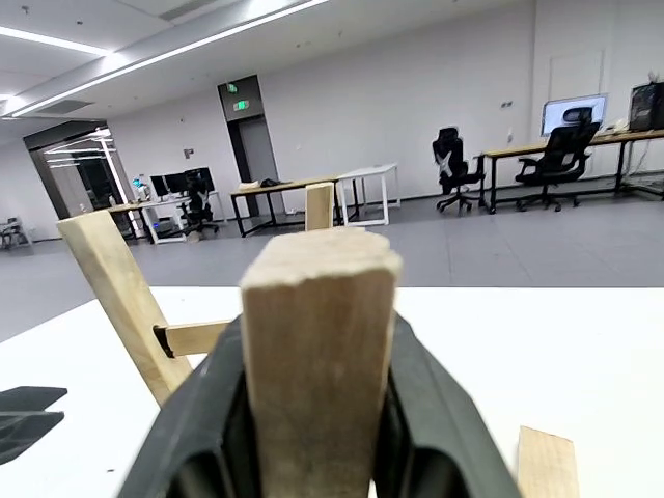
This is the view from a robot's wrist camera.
Estimate the distance from the camera to the spot at pixel (282, 477). (in centimetres) Answer in JSON.

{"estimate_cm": 6.5}

Checking: how far is the spot at pixel (501, 398) from the spot at pixel (110, 441) in centimetres? Answer in JSON.

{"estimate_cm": 37.8}

how much further back is the spot at pixel (640, 366) compared to the spot at pixel (588, 447)
(in centimetres) Answer in JSON.

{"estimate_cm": 5.6}

